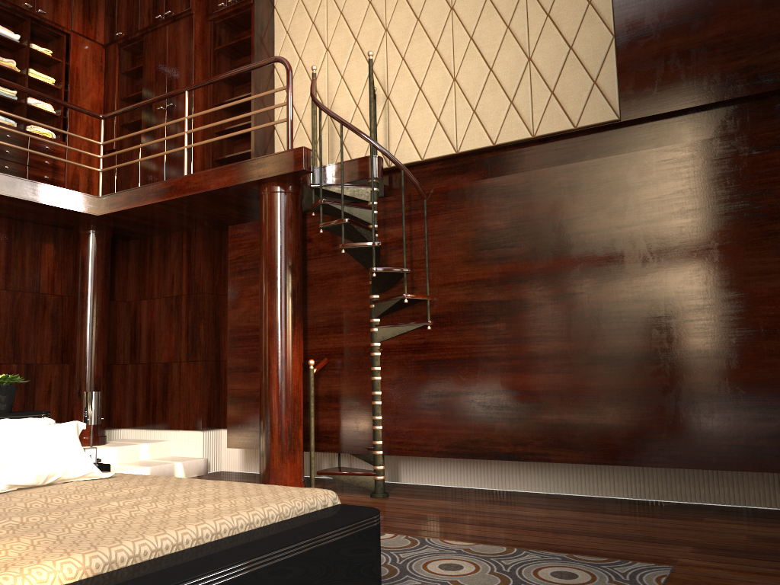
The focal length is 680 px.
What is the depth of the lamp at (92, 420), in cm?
372.8
